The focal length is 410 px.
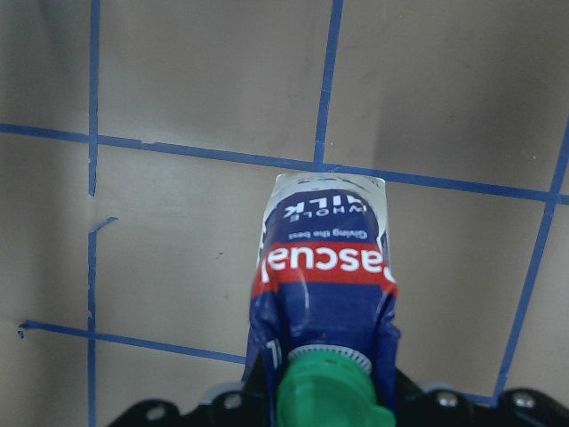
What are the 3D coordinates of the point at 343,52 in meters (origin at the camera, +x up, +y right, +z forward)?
(0.156, 0.056, 0.403)

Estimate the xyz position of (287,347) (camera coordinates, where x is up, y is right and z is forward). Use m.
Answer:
(-0.043, 0.000, 0.133)

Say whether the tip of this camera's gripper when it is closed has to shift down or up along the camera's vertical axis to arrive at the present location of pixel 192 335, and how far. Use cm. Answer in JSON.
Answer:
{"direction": "down", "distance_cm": 8.7}

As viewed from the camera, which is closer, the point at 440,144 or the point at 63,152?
the point at 440,144

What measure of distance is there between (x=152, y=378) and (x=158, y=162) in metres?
0.267

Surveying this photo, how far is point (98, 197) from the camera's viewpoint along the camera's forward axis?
0.465m

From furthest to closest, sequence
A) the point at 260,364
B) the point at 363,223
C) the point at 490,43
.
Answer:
the point at 490,43
the point at 363,223
the point at 260,364

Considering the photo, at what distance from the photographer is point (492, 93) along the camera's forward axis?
1.301ft

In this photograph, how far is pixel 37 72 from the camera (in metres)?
0.440

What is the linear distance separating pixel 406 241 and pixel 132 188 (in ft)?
0.998

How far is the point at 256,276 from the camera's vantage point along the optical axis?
0.142m

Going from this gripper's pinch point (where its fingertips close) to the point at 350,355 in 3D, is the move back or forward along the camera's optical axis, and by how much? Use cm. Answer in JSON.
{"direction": "back", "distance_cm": 3.4}

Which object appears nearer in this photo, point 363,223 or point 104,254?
point 363,223

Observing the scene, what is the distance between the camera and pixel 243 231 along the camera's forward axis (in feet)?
1.493

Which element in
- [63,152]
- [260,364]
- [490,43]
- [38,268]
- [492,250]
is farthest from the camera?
[38,268]

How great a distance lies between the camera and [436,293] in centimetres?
44.6

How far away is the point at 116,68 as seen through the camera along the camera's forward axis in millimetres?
430

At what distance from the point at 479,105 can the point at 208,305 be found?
0.358 m

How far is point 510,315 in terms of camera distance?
1.453ft

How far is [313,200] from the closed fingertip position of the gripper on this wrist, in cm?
6.4

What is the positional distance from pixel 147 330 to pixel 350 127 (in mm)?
334

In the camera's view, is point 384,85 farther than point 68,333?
No

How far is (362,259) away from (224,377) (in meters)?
0.414

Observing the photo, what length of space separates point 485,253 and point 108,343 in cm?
44.8

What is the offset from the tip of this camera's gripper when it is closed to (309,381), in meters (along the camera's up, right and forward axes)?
(0.010, -0.005, -0.042)

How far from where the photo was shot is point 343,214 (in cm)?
16.0

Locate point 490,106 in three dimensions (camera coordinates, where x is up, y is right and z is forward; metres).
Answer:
(0.104, 0.197, 0.399)
